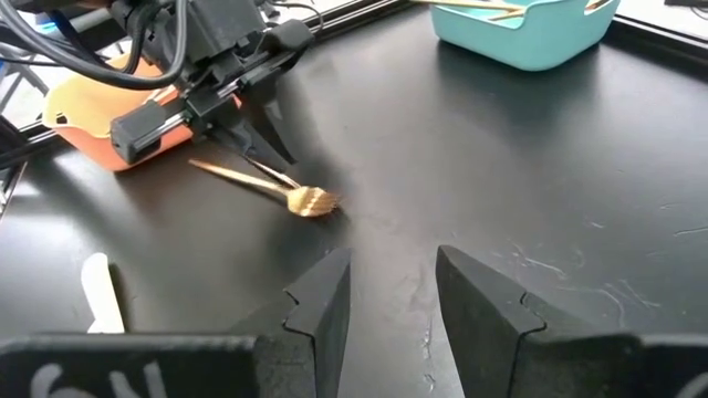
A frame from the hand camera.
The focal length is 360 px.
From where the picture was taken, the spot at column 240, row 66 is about 274 millimetres away.
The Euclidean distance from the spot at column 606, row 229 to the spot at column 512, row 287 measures 223 millimetres.
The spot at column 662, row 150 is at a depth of 287 millimetres.
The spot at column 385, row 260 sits 270 millimetres from the camera.
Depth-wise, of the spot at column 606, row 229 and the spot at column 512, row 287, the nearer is the spot at column 512, row 287.
